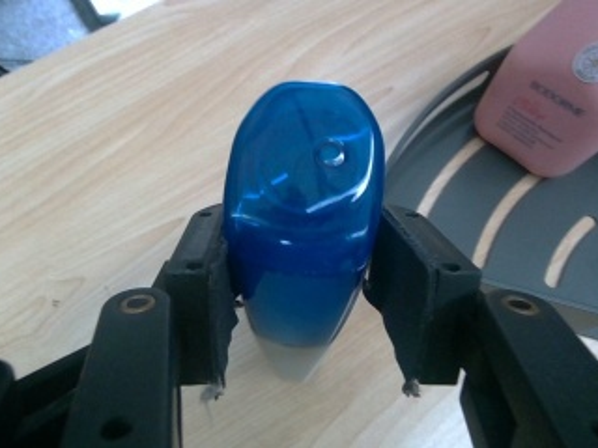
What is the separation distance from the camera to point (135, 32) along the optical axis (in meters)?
0.325

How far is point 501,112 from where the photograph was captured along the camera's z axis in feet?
0.815

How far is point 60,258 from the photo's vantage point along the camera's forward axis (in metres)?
0.245

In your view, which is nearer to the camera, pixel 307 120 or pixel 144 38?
pixel 307 120

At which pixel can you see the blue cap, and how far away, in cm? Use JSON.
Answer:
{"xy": [301, 187], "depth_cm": 8.8}

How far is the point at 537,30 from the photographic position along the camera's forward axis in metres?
0.216

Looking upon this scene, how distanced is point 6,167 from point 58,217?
0.063 metres

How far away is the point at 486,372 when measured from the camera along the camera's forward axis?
72 millimetres

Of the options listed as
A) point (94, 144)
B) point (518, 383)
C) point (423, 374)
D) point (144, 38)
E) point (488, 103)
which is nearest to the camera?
point (518, 383)

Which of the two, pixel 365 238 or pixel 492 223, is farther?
pixel 492 223

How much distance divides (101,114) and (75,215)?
8.3cm

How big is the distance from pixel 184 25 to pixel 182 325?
1.048ft

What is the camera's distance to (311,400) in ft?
0.707

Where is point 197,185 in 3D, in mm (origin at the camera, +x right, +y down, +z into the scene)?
(-68, -26, 267)

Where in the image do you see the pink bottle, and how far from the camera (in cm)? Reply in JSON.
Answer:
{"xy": [572, 84], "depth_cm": 20.7}

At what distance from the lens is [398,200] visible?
0.262 metres

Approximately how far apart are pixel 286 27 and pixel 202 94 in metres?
0.092

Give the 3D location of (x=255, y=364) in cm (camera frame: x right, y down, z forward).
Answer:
(-2.5, 7.8, 22.3)

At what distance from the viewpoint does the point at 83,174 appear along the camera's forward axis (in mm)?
270
